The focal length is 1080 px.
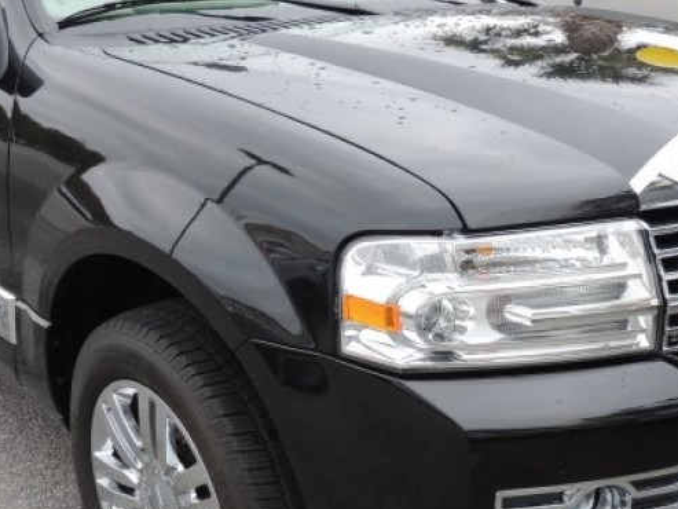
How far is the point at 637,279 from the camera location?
71.5 inches

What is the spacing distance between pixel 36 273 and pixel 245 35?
2.51 feet

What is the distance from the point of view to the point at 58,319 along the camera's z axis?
8.50 feet

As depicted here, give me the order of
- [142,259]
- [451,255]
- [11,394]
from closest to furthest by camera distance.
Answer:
[451,255], [142,259], [11,394]

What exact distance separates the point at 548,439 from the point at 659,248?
1.25ft

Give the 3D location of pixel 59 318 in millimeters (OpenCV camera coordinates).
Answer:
(-679, 156, 2592)

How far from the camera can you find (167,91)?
2.27m

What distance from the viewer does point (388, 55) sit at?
8.03 feet

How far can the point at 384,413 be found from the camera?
1789 mm

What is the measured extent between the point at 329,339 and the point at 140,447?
0.73m

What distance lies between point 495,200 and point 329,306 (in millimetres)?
329

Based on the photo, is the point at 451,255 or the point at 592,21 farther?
the point at 592,21

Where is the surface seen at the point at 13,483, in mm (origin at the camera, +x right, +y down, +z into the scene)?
(-1008, 709, 3279)

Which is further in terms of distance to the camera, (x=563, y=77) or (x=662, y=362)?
(x=563, y=77)

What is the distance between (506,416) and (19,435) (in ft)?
7.59

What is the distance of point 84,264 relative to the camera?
2438 mm

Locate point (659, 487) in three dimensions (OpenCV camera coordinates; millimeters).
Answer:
(548, 400, 1866)

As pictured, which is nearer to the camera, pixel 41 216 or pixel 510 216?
pixel 510 216

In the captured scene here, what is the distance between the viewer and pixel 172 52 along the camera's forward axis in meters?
2.51

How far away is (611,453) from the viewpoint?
179cm

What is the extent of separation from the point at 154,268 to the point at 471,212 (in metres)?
0.68

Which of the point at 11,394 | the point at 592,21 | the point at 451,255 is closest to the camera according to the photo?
the point at 451,255

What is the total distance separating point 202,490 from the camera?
86.2 inches
